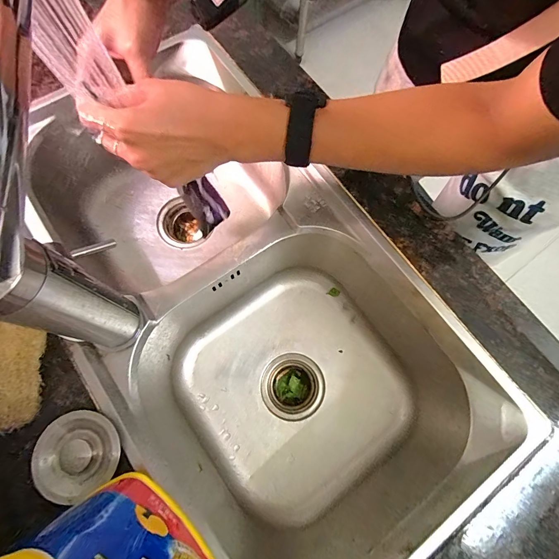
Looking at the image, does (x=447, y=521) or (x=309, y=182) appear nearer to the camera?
(x=447, y=521)

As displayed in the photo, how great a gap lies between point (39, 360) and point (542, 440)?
568 mm

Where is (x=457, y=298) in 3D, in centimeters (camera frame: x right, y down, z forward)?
(22.7, 2.4, 41.8)

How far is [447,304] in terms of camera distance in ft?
1.361

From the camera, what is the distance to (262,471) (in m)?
0.518

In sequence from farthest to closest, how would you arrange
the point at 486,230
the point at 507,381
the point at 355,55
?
the point at 355,55, the point at 486,230, the point at 507,381

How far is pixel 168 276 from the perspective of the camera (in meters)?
0.601

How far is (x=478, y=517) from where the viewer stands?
347 millimetres

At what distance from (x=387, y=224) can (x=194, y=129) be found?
27.5 centimetres

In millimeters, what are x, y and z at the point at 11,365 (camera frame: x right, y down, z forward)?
(-268, 86, 330)

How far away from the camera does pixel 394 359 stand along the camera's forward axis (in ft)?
1.878

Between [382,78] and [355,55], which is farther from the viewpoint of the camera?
[355,55]

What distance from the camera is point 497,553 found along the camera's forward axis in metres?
0.338

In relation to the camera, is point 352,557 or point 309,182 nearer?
point 352,557

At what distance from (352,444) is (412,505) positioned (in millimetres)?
166

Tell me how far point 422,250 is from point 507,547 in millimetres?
334

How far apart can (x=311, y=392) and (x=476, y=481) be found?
0.874 feet

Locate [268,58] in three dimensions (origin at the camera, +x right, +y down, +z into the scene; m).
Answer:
(-0.018, -0.350, 0.520)

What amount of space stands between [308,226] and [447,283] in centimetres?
19.6

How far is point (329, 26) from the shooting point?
5.528 feet

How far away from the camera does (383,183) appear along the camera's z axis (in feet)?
1.500

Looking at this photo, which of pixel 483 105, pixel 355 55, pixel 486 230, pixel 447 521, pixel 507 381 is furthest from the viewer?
pixel 355 55

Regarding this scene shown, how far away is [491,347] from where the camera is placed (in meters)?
0.401
